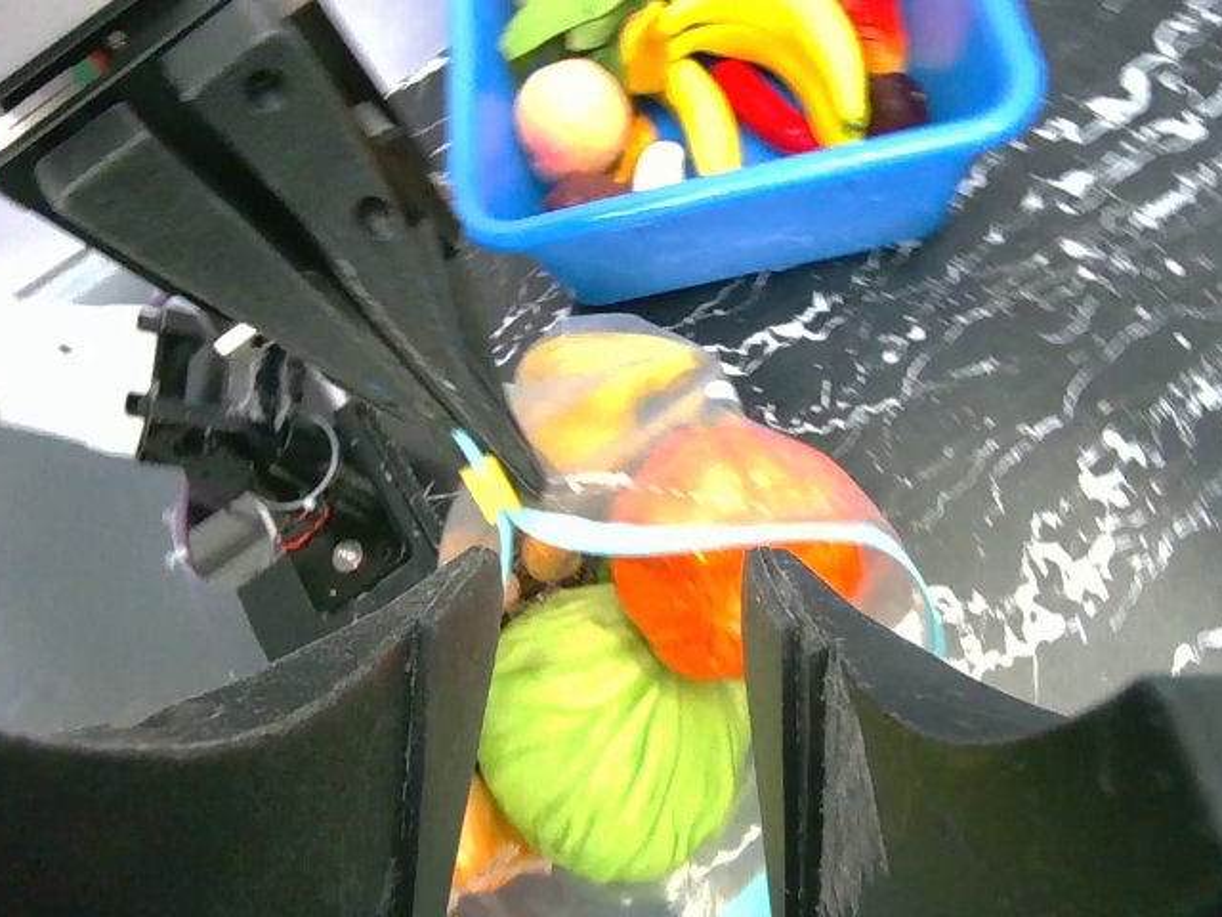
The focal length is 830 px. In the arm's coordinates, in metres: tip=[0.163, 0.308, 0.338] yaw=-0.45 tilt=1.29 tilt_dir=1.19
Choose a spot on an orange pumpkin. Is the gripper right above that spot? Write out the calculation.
Orange pumpkin: pixel (728, 472)
Going straight down, the gripper lands at: (710, 658)
Offset right in the image ≈ 0.011 m
Offset up in the image ≈ 0.046 m
Image right, in the arm's axes = (cos(yaw), sin(yaw)) = (cos(-0.45), sin(-0.45)) = (0.900, -0.435)
Image up, in the arm's axes = (-sin(yaw), cos(yaw)) = (0.435, 0.900)
Move = offset right × image right + offset up × image up = 0.011 × (0.900, -0.435) + 0.046 × (0.435, 0.900) = (0.030, 0.037) m
Target = tip + move = (0.163, 0.308) + (0.030, 0.037) = (0.193, 0.345) m
Distance to move = √(0.030² + 0.037²) = 0.048 m
Lined up (within 0.02 m)? 0.048 ≥ 0.02, so no
